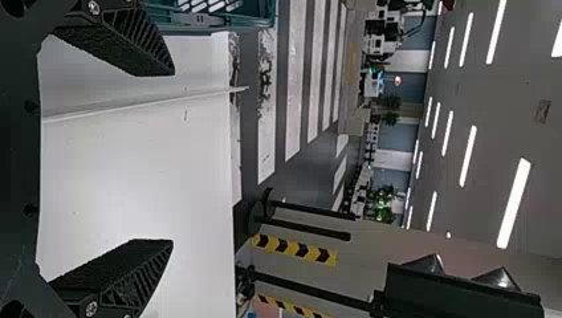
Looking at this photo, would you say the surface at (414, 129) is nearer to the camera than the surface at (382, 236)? No
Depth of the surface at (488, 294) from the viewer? ~1.45 meters
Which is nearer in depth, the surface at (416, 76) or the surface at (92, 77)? The surface at (92, 77)
